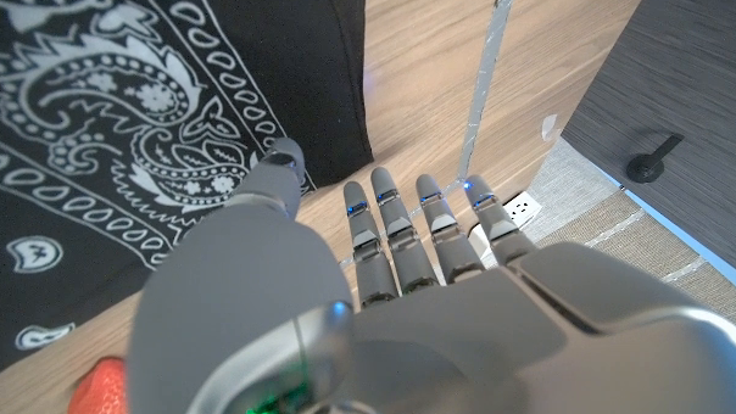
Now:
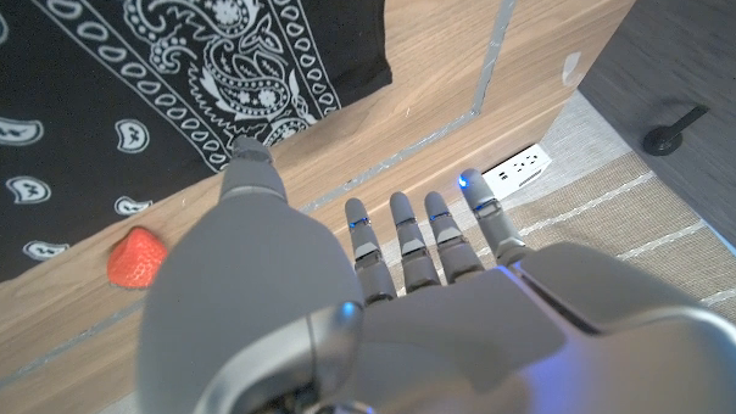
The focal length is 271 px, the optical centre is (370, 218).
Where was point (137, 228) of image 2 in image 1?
[105, 359]
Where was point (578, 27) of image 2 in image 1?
[551, 95]
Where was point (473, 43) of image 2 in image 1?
[451, 128]
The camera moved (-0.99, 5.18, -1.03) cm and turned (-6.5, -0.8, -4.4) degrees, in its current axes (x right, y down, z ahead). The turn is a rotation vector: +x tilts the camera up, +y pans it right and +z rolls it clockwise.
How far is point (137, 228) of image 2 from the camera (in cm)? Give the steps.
Match in image 1: (105, 359)
Lens distortion: small, but non-square pixels can throw off triangulation
Depth by eye ≈ 22.9 cm
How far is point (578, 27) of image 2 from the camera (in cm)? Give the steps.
Match in image 1: (551, 95)
Lens distortion: small, but non-square pixels can throw off triangulation
Depth by eye ≈ 32.1 cm
